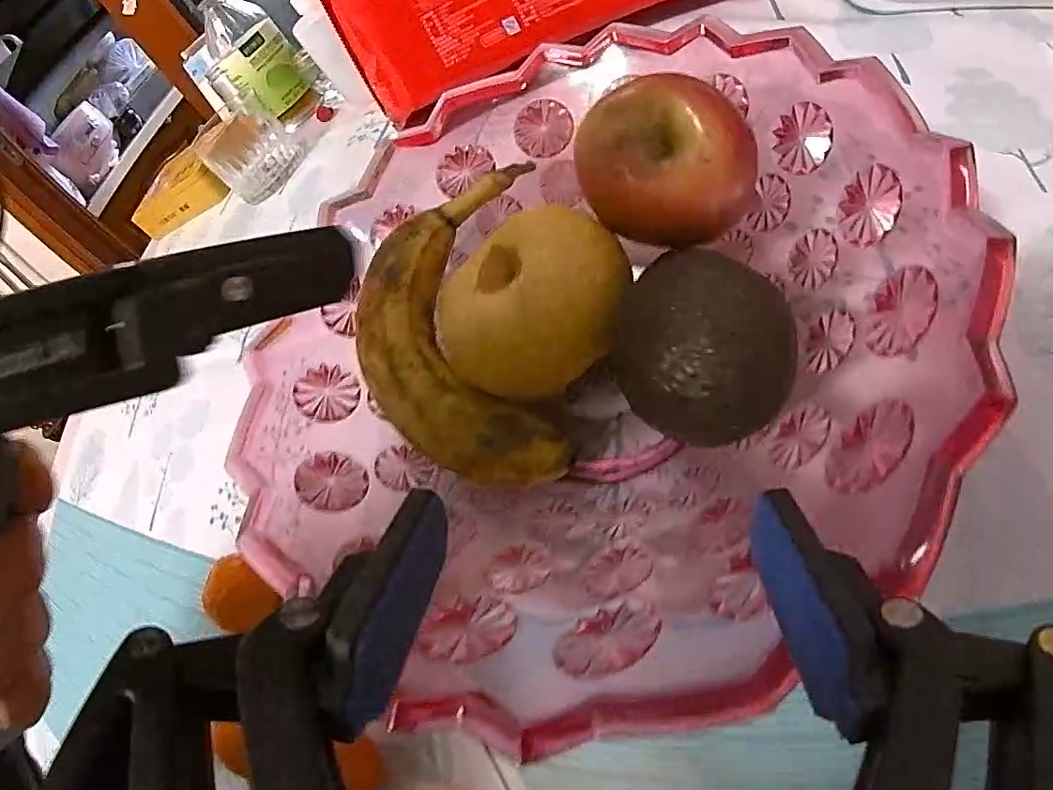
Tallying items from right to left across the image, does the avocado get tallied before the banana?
Yes.

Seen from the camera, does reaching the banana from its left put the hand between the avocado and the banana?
No.

